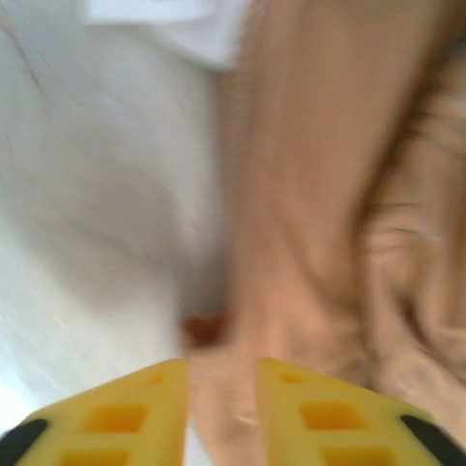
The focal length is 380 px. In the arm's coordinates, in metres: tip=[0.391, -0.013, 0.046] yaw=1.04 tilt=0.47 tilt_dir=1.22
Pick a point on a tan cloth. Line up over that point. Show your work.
Tan cloth: at (421, 322)
Where the gripper would land: (178, 318)
Error right in the image ≈ 0.088 m
Error up in the image ≈ -0.017 m
Image right, in the arm's axes = (cos(yaw), sin(yaw)) = (cos(1.04), sin(1.04)) = (0.506, 0.862)
Image up, in the arm's axes = (-sin(yaw), cos(yaw)) = (-0.862, 0.506)
Move = error right * image right + error up * image up = 0.088 * (0.506, 0.862) + (-0.017) * (-0.862, 0.506) = (0.059, 0.067) m
Goal = tip + move = (0.391, -0.013) + (0.059, 0.067) = (0.450, 0.054) m
Distance to move = sqrt(0.059^2 + 0.067^2) = 0.089 m
Lined up before moving (within 0.02 m)? 0.089 >= 0.02, so no
